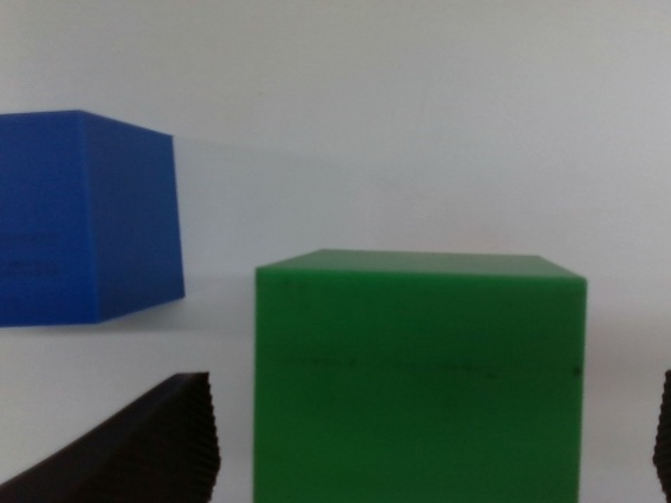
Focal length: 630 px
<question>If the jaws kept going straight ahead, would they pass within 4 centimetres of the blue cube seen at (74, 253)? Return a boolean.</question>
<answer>false</answer>
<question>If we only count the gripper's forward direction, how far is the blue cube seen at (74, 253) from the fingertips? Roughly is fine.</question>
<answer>3 centimetres</answer>
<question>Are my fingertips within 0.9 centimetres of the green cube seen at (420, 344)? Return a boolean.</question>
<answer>false</answer>
